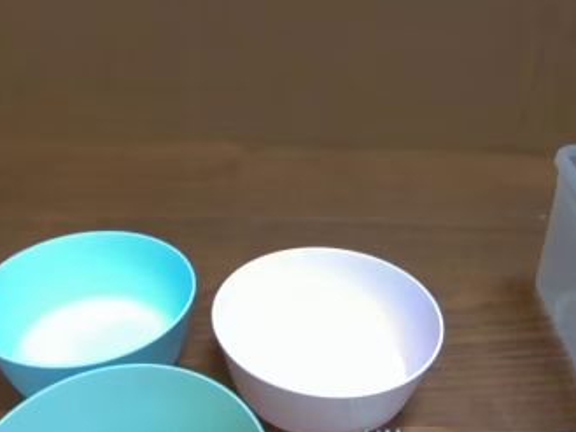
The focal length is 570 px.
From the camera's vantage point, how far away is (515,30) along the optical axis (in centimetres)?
54.6

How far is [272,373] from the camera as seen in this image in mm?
316

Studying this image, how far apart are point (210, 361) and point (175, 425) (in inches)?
2.74

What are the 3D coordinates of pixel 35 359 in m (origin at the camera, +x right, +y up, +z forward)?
(-0.146, -0.083, 0.317)

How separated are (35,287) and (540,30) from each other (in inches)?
19.24

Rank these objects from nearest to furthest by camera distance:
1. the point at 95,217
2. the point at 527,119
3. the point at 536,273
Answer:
the point at 536,273
the point at 95,217
the point at 527,119

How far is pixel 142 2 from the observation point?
53.7cm

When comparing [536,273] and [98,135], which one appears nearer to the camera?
[536,273]

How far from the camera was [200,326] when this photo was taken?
35.0 centimetres

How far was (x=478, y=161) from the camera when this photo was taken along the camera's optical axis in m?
0.581

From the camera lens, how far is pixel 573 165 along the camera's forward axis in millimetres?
331

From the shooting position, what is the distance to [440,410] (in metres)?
0.299

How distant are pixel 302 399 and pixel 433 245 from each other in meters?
0.229

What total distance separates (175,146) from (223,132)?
5.2 cm

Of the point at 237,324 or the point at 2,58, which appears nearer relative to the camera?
the point at 237,324

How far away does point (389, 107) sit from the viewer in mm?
583

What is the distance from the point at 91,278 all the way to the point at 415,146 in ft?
1.225

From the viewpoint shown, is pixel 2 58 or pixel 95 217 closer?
pixel 95 217

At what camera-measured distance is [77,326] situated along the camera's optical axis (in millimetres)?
343

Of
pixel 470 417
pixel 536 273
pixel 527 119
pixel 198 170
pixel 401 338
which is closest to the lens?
pixel 470 417

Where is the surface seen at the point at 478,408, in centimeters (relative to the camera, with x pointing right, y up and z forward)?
(10.2, -10.3, 30.1)

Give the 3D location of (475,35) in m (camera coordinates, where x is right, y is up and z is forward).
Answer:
(0.174, 0.167, 0.548)

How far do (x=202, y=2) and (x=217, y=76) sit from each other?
6.9 centimetres
